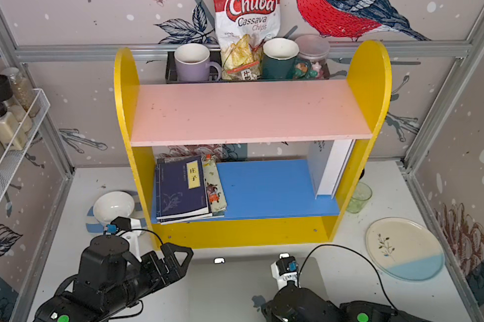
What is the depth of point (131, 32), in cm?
92.6
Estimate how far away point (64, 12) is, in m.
0.89
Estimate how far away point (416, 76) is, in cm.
104.4
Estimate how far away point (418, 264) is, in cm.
97.9
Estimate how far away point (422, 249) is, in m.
1.01
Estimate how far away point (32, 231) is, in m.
1.12
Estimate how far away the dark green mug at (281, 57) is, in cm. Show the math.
Edges: (281, 35), (281, 79)
Actual size ~ 10.7 cm
Apparent size = 79 - 35 = 44 px
Focal length ~ 360 px
Distance = focal length * actual size / apparent size = 360 * 10.7 / 44 = 87.5 cm
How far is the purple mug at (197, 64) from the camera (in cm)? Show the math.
Edges: (197, 44), (197, 83)
Actual size ~ 9.2 cm
Apparent size = 83 - 44 = 39 px
Distance = focal length * actual size / apparent size = 360 * 9.2 / 39 = 84.9 cm
